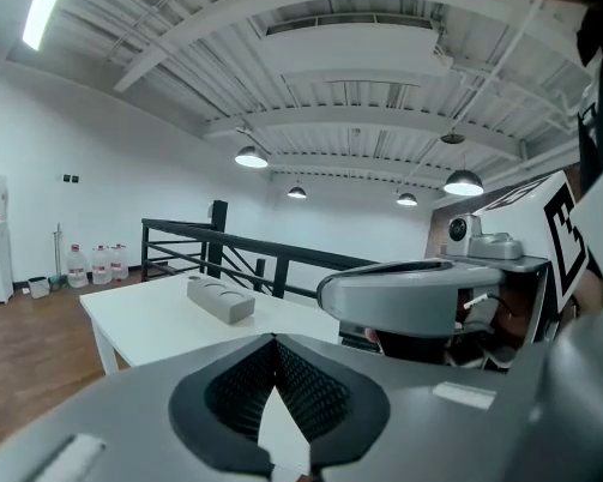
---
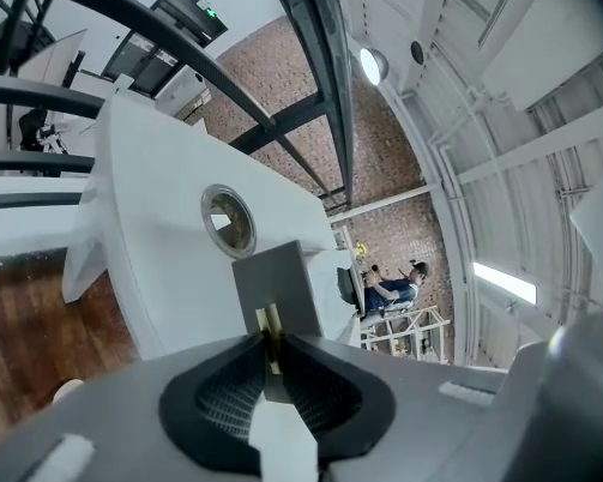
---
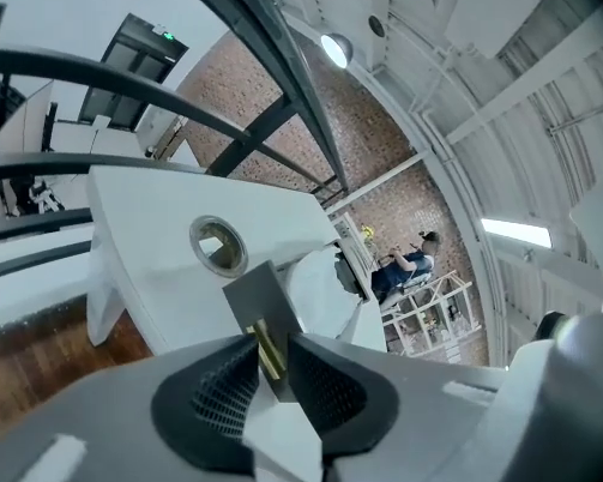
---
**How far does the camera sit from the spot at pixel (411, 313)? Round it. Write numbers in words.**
two hundred sixty centimetres

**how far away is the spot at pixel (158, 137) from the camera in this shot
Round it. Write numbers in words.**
three hundred sixty-nine centimetres

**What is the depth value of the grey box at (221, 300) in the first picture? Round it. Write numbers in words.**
fifty-one centimetres

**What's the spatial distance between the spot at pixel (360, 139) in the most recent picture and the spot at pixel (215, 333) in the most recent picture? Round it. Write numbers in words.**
three hundred fifty-two centimetres

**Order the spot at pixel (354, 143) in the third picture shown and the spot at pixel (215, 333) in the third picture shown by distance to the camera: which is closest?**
the spot at pixel (215, 333) in the third picture shown

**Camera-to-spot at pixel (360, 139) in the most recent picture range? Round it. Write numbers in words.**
two hundred ninety-three centimetres

